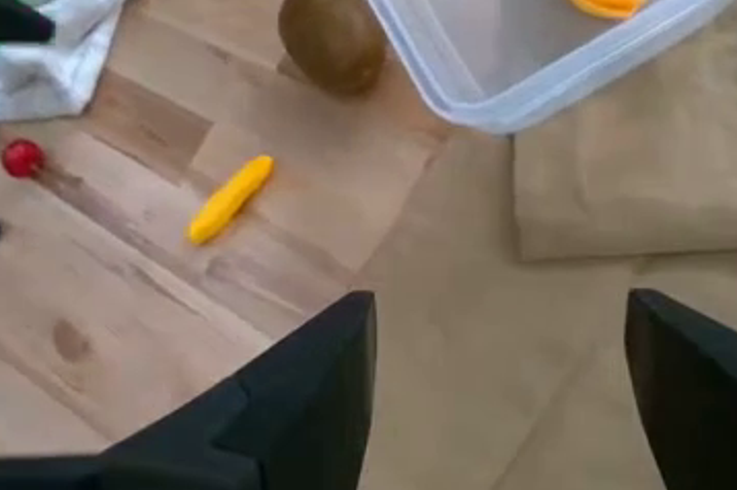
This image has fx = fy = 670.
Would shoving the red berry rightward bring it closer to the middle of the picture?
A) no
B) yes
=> B)
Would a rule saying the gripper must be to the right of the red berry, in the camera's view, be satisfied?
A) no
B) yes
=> B)
